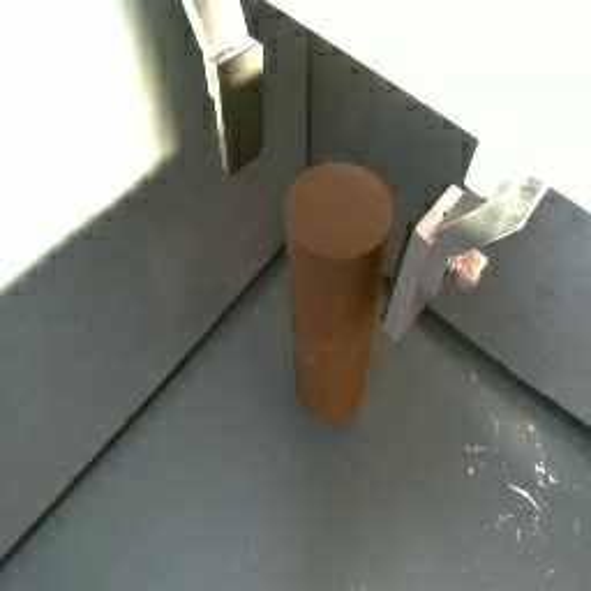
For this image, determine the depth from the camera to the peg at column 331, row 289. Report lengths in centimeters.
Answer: 13.3 cm
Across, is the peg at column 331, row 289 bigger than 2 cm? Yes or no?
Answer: yes
